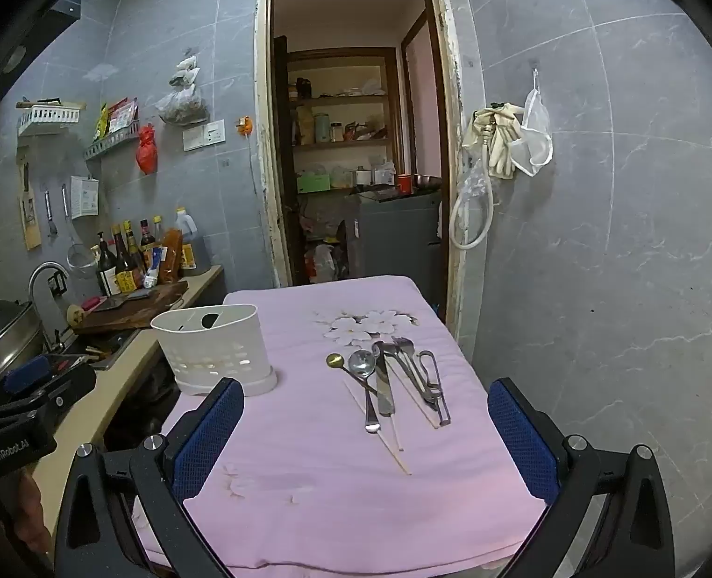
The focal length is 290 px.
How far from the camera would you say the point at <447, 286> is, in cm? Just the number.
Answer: 123.2
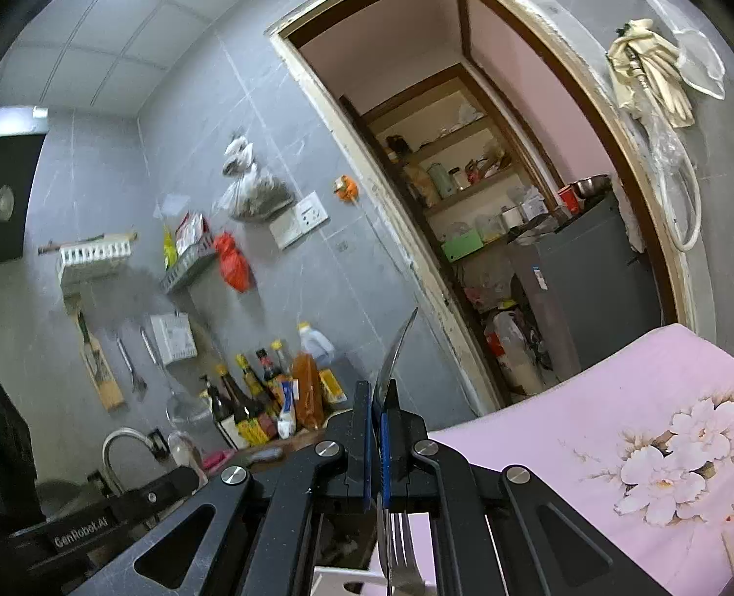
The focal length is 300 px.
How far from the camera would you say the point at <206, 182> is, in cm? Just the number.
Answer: 86.3
